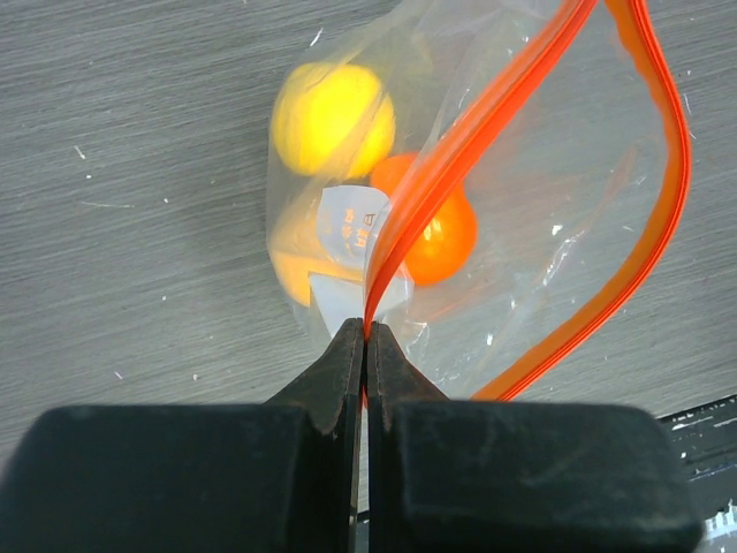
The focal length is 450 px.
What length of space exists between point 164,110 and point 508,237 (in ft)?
0.919

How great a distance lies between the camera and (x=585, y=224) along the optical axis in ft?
1.228

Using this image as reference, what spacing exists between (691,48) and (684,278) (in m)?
0.191

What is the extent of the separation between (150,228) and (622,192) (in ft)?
1.241

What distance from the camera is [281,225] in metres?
0.336

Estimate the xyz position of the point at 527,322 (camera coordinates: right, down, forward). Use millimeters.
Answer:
(133, 36, 378)

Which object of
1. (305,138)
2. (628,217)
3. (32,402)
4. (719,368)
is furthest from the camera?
(719,368)

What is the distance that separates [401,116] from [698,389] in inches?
14.20

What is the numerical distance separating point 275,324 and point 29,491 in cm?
32.6

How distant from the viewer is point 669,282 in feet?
1.280

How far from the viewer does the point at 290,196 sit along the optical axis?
333 mm

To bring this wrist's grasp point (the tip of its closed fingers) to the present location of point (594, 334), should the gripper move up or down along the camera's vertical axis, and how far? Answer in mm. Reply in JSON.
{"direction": "down", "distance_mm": 31}

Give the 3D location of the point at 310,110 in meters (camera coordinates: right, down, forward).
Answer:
(-0.035, -0.101, 0.269)

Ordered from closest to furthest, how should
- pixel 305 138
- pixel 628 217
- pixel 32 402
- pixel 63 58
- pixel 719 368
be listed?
pixel 305 138
pixel 63 58
pixel 32 402
pixel 628 217
pixel 719 368

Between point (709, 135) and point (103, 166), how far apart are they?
0.487m

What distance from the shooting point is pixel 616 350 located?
39.1cm

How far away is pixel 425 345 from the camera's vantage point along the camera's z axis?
1.211 feet

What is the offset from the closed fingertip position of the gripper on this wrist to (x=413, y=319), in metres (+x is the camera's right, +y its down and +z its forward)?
(0.039, 0.016, 0.216)

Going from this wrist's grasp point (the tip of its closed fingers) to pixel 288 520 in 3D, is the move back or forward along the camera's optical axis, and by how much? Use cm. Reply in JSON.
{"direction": "back", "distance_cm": 11.3}

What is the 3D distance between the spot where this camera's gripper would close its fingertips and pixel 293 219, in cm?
19.5

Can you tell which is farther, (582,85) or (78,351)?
(582,85)

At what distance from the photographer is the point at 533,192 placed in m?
0.366

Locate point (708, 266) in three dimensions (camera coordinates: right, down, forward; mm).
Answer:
(299, -11, 393)

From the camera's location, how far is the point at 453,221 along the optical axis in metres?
0.301

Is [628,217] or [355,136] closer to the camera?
[355,136]

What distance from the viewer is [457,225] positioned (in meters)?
0.302

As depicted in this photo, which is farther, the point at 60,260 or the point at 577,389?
the point at 577,389
